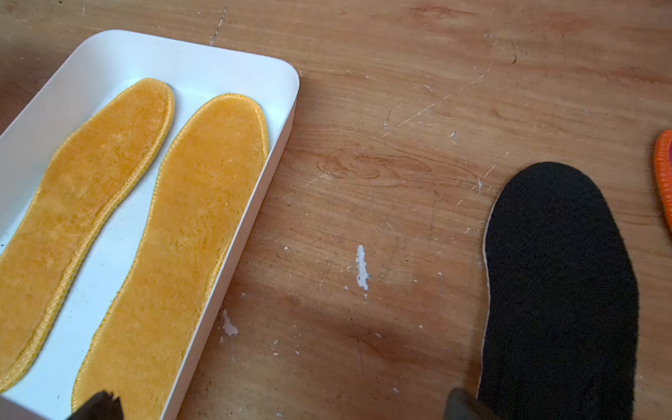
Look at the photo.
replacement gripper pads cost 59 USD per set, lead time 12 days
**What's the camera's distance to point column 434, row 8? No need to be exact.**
36 cm

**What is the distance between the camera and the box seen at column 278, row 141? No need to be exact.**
22 cm

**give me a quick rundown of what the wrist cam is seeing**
A white tray on the left holds two fuzzy yellow-orange insoles with stitched edges. A black insole lies on the scuffed wood-grain surface to the right, and a bit of something orange pokes in at the right edge.

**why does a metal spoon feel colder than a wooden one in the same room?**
Metal conducts heat away from your hand faster than wood does, so it feels colder at the same temperature.

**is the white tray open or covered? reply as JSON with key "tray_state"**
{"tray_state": "open"}

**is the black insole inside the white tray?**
No, it's outside the tray.

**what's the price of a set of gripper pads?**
A set of gripper pads costs 59 USD.

